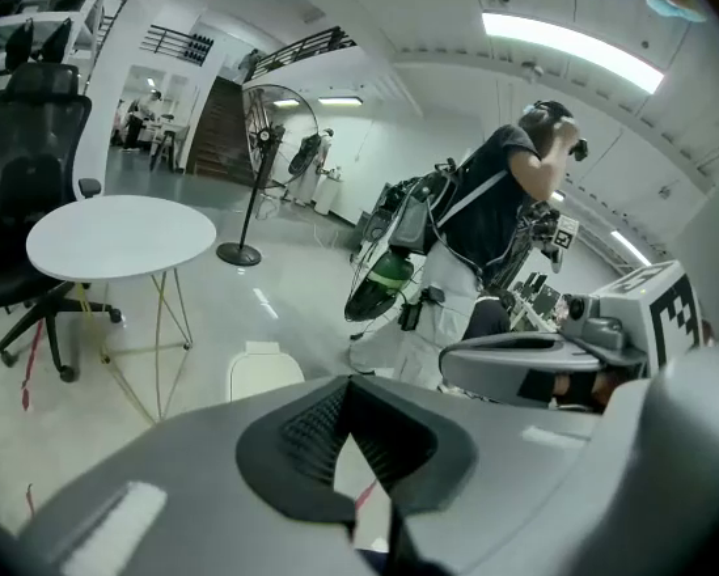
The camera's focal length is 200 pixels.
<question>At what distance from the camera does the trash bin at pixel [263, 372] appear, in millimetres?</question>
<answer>approximately 473 mm</answer>
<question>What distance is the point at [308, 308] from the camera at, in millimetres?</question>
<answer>approximately 1486 mm</answer>
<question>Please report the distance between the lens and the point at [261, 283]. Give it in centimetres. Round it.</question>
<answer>approximately 145 cm</answer>
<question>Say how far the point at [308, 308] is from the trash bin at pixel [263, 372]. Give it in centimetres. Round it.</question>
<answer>approximately 103 cm</answer>
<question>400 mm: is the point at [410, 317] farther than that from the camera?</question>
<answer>yep</answer>
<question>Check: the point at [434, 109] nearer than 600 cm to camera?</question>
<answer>yep</answer>
